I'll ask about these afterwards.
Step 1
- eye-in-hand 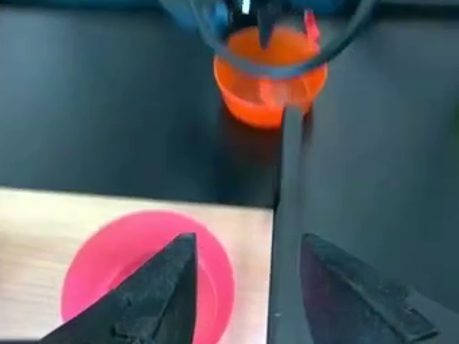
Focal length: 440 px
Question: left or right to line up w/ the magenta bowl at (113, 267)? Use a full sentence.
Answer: Measured against the claw, the magenta bowl at (113, 267) lies left.

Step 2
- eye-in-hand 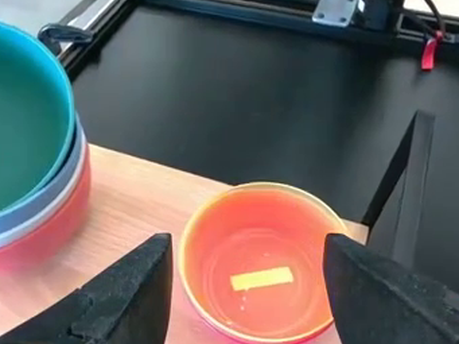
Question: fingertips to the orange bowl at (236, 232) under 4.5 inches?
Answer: no

